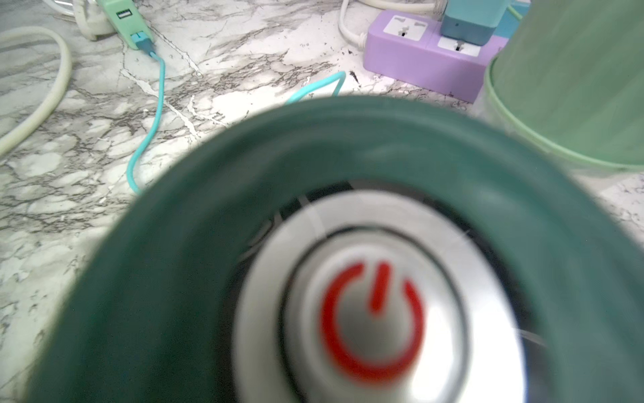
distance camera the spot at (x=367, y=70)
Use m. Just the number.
0.214
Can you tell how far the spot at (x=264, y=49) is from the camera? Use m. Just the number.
0.226
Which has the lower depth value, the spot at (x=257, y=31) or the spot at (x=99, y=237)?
spot at (x=99, y=237)
